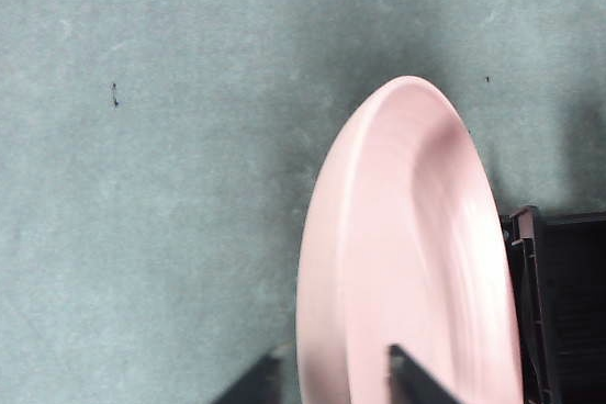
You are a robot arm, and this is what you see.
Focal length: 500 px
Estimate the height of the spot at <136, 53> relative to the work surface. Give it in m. It's 0.000 metres up.
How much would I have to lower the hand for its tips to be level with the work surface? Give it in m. The drop is 0.175 metres.
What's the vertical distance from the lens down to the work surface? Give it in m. The camera is at 0.301 metres.
